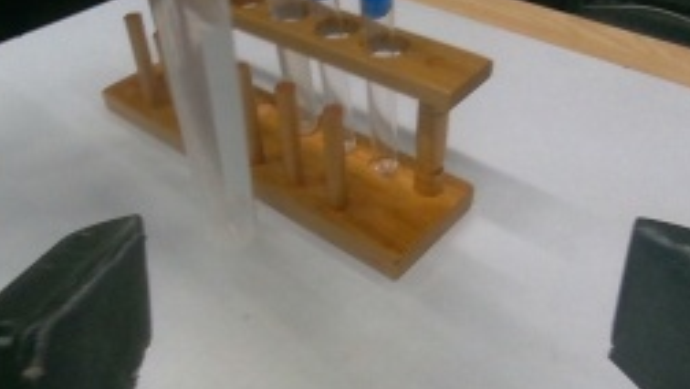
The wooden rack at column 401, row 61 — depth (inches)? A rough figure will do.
roughly 10 inches

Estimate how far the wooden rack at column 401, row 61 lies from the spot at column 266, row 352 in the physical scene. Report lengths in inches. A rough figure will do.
roughly 5 inches

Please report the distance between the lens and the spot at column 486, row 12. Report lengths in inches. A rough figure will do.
roughly 21 inches

